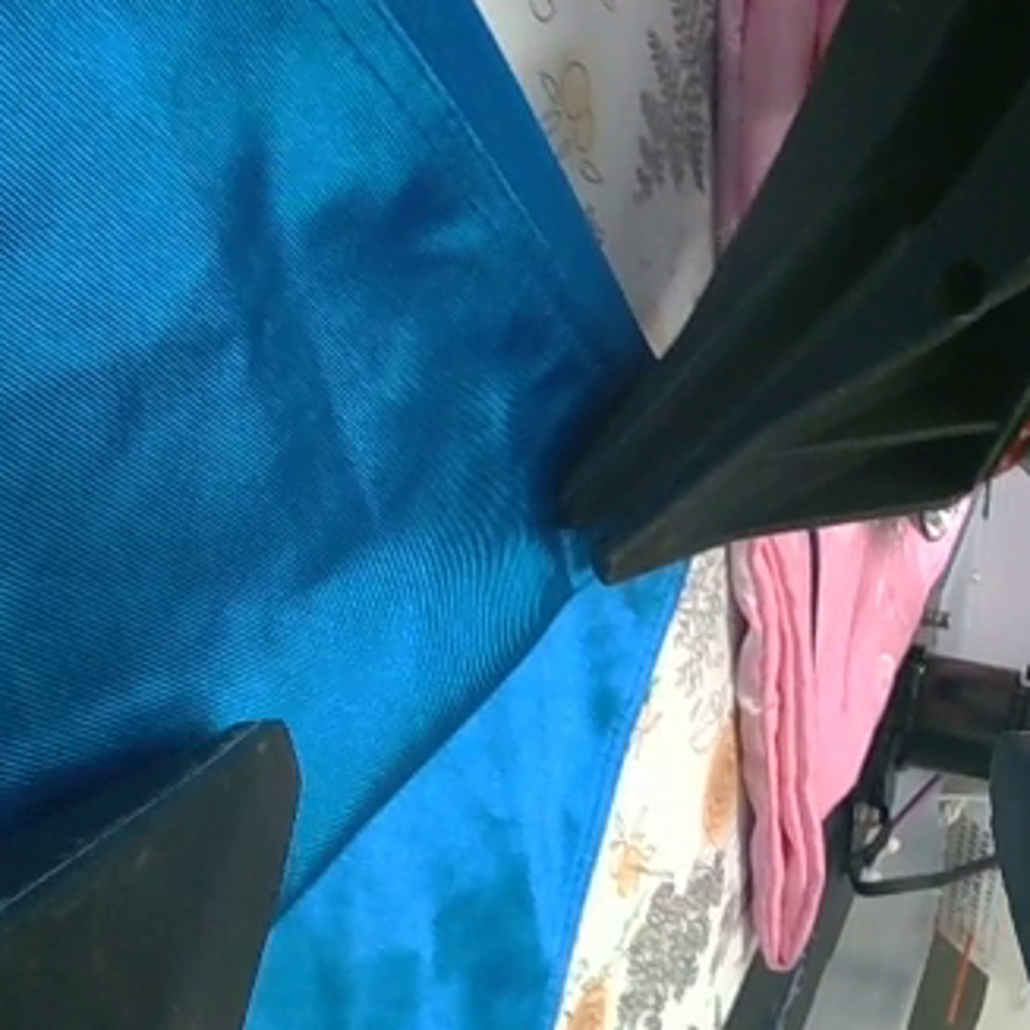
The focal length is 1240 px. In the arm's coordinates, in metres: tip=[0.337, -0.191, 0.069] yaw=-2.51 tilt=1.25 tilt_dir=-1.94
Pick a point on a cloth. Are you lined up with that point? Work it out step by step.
Cloth: at (45, 310)
Spot straight below the gripper: (293, 690)
Error right in the image ≈ -0.033 m
Error up in the image ≈ 0.054 m
Image right, in the arm's axes = (cos(yaw), sin(yaw)) = (cos(-2.51), sin(-2.51)) = (-0.807, -0.590)
Image up, in the arm's axes = (-sin(yaw), cos(yaw)) = (0.590, -0.807)
Move = error right * image right + error up * image up = -0.033 * (-0.807, -0.590) + 0.054 * (0.590, -0.807) = (0.058, -0.024) m
New position = tip + move = (0.337, -0.191) + (0.058, -0.024) = (0.395, -0.215) m
Length of the move = sqrt(0.058^2 + (-0.024)^2) = 0.063 m
Lined up (within 0.02 m)? 0.063 >= 0.02, so no
